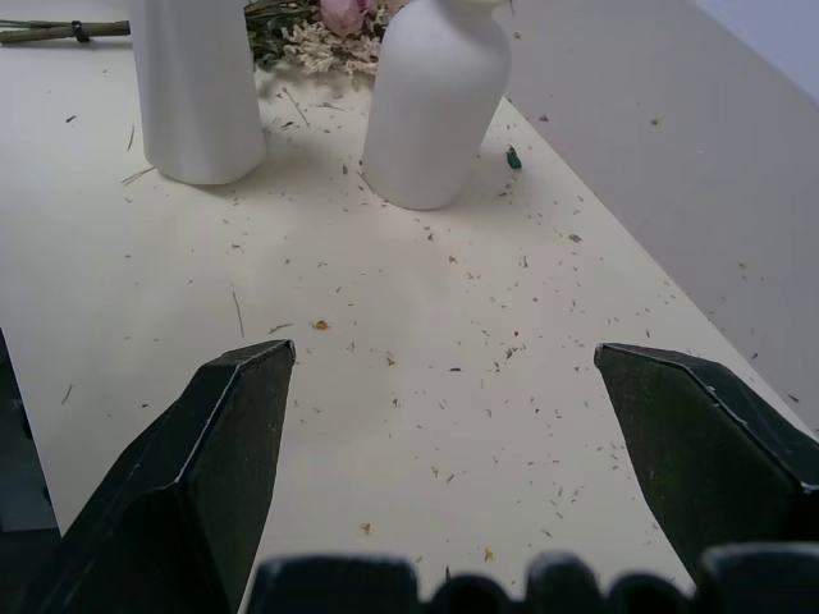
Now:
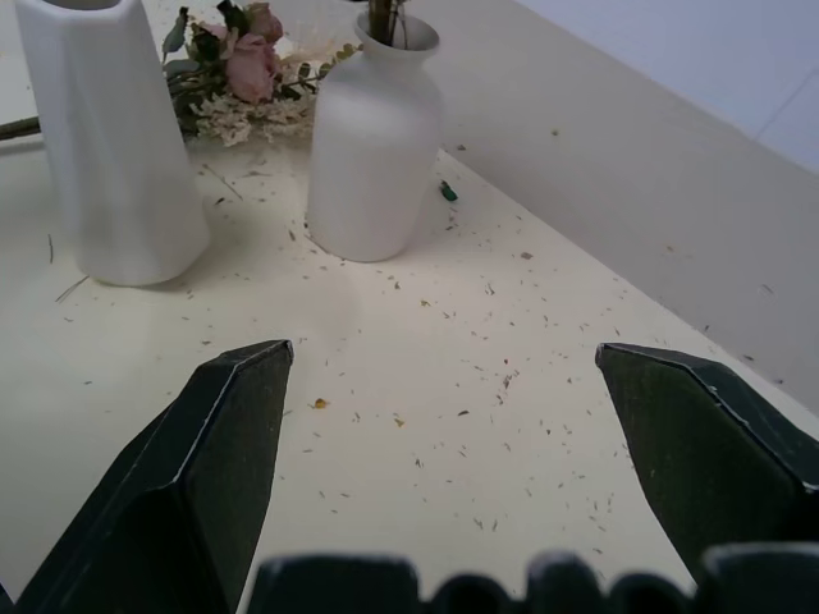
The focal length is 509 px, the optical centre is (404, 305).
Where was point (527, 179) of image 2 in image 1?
[603, 163]
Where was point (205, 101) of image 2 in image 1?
[295, 27]
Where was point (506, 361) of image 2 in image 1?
[516, 333]
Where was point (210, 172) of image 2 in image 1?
[287, 96]
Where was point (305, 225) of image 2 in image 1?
[359, 162]
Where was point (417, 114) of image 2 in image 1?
[476, 66]
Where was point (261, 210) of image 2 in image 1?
[323, 140]
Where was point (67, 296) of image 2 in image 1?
[132, 180]
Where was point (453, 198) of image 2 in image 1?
[517, 166]
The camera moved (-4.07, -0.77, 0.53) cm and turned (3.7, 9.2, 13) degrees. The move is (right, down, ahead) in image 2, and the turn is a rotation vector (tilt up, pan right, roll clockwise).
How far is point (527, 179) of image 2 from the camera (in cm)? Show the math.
In image 1: (603, 163)
Lens distortion: small
With the camera's turn undone = (603, 163) rotated by (-3.7, -9.2, -13) degrees = (481, 173)
Shift in x = 481 - 527 = -46 px
Pixels from centre = 481 - 404 = 77 px
Depth = (focal length × move right - pixels from centre × move ahead) / shift = (509 × (-4.07) - 77 × 0.53) / (-46) = (-2071.63 - 40.81) / (-46) = -2112.44 / (-46) = 45.9 cm
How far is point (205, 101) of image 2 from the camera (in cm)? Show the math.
In image 1: (295, 27)
Lens distortion: small
With the camera's turn undone = (295, 27) rotated by (-3.7, -9.2, -13) degrees = (152, 95)
Shift in x = 152 - 205 = -53 px
Pixels from centre = 152 - 404 = -252 px
Depth = (focal length × move right - pixels from centre × move ahead) / shift = (509 × (-4.07) - (-252) × 0.53) / (-53) = (-2071.63 - (-133.56)) / (-53) = -1938.07 / (-53) = 36.6 cm
